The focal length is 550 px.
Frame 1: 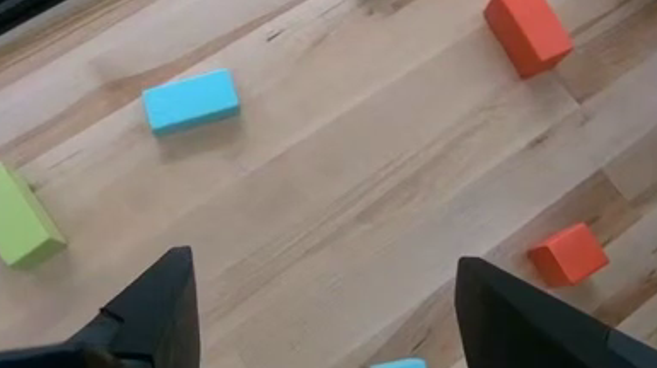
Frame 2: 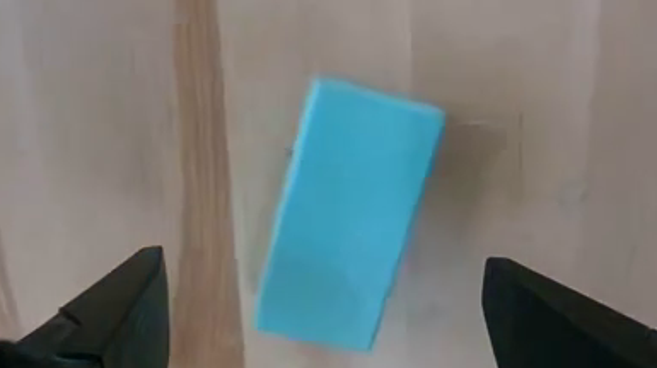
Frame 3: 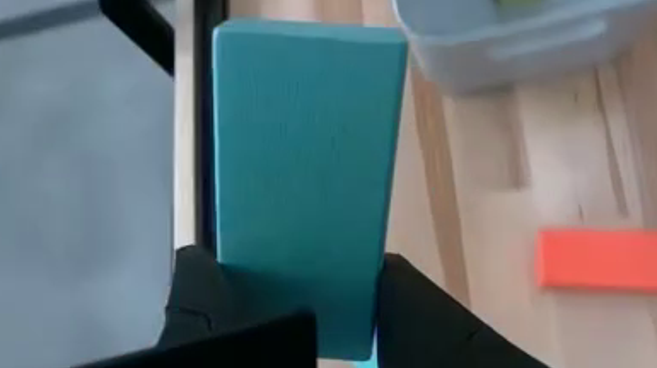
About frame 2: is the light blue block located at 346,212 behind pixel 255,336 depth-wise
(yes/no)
No
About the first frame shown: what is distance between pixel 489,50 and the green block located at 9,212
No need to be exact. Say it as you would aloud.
Three hundred forty-two millimetres
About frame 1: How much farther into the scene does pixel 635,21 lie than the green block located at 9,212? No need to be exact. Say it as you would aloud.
One hundred two millimetres
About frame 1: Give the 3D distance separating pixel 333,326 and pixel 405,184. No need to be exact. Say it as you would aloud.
One hundred seven millimetres
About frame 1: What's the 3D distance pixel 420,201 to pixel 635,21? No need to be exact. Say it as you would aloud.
Two hundred twenty-eight millimetres
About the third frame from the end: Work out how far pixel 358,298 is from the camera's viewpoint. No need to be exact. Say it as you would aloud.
Three hundred fifty-seven millimetres
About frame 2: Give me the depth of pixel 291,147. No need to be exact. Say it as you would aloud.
One hundred thirty-two millimetres
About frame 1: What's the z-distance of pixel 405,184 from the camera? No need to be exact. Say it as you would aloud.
Three hundred eighty millimetres
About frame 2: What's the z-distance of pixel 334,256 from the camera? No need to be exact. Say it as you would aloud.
One hundred twenty-three millimetres
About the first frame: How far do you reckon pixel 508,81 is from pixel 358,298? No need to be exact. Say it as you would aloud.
One hundred ninety-three millimetres
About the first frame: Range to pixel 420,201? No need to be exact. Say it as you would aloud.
Three hundred seventy-seven millimetres
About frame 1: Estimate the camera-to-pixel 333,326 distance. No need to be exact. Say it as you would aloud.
Three hundred fifty-two millimetres
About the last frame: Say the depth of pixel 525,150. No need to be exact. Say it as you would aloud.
Three hundred twenty-seven millimetres
